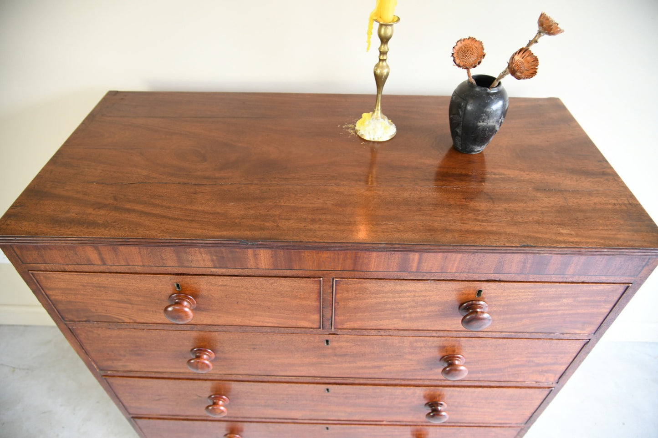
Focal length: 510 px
Lengthwise, the brass candlestick comes in at around twenty-two centimetres.
The depth of the black ceramic vase seen at column 476, row 113 is eighty-two centimetres.
The span of the black ceramic vase seen at column 476, row 113 from edge to edge is nine centimetres.
